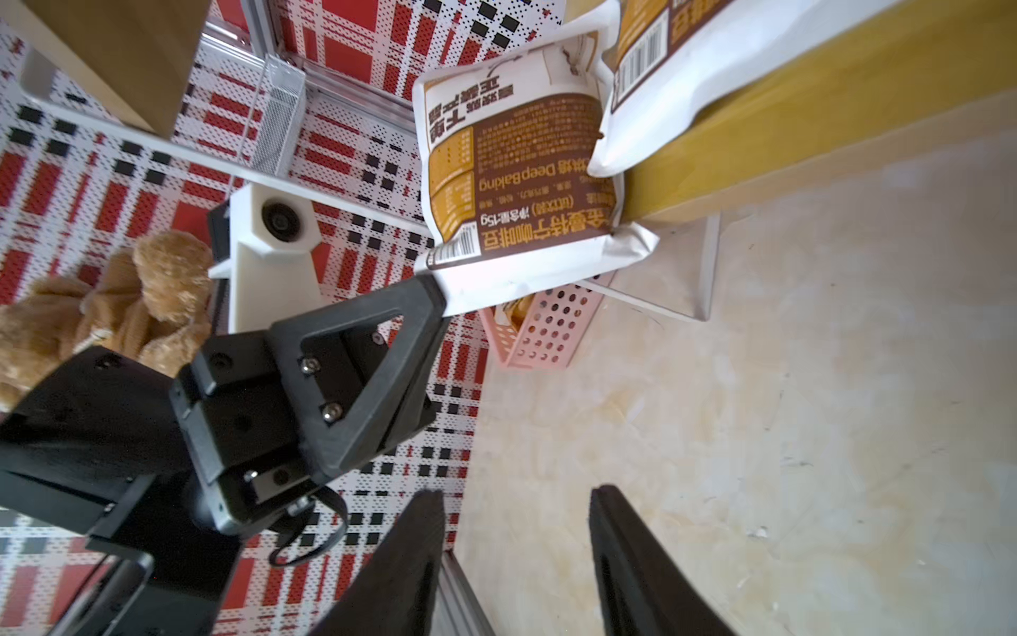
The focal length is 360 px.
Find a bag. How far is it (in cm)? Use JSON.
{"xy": [520, 217], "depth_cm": 12.3}
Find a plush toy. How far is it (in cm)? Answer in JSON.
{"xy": [139, 314], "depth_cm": 41.8}
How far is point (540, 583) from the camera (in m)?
0.391
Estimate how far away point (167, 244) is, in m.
0.384
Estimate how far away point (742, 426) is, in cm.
23.7
